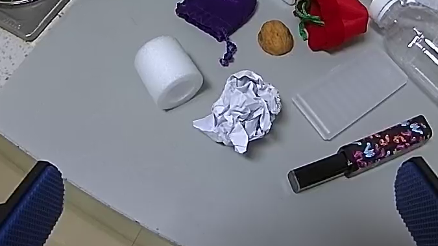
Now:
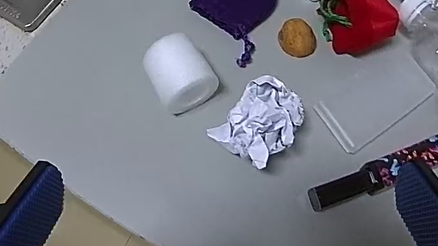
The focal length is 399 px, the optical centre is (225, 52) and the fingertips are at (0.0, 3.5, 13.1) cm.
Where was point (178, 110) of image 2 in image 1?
[167, 106]
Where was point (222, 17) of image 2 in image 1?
[207, 22]
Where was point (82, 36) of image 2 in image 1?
[78, 43]
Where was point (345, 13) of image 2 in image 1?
[318, 13]
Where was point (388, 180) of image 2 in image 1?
[362, 161]
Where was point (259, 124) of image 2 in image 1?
[239, 112]
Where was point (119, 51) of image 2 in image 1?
[112, 57]
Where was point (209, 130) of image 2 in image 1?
[195, 121]
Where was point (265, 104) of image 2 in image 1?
[244, 94]
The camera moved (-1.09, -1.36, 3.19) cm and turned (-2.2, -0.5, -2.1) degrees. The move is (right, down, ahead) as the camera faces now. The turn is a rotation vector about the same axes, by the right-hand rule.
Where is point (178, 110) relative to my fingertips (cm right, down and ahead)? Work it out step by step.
In image 1: (167, 106)
Lens distortion: small
Without the rotation = (167, 106) rotated by (2.2, 0.5, 2.1) degrees = (169, 88)
Parallax in y = 88 - 110 = -22 px
Pixels from centre = 88 - 52 = 36 px
Depth = (focal length × move down - pixels from centre × move ahead) / parallax = (399 × (-1.36) - 36 × 3.19) / (-22) = (-542.64 - 114.84) / (-22) = -657.48 / (-22) = 29.9 cm
Right of the camera = (x - centre x) × depth / focal length = (178 - 225) × 29.9 / 399 = -3.5 cm
Down from the camera = (y - centre y) × depth / focal length = (110 - 52) × 29.9 / 399 = 4.3 cm
Offset = (right, down, depth) - fingertips = (-3.5, 4.3, 29.9) - (0.0, 3.5, 13.1) = (-3.5, 0.8, 16.8) cm
Is that point where the fingertips would close? no
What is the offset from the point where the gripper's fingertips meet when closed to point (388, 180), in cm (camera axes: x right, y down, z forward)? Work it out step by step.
In image 1: (362, 161)
Lens distortion: too large to triangulate
Estimated depth ≈ 25.5 cm
Right of the camera ≈ 11.5 cm
Down from the camera ≈ 9.0 cm
Offset = (right, down, depth) - fingertips = (11.5, 9.0, 25.5) - (0.0, 3.5, 13.1) = (11.5, 5.5, 12.4) cm
Is that point where the fingertips would close? no
